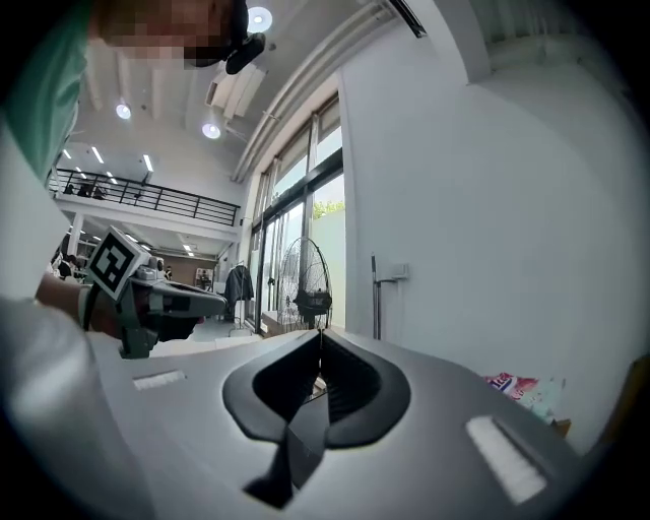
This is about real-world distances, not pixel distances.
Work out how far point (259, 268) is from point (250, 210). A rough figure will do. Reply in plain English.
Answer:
A straight line from point (259, 268) to point (250, 210) would be 176cm long.
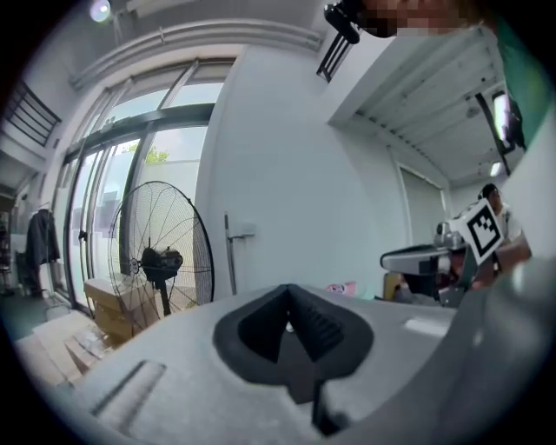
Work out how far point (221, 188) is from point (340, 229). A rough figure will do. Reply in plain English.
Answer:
A straight line from point (221, 188) to point (340, 229) would be 97cm long.
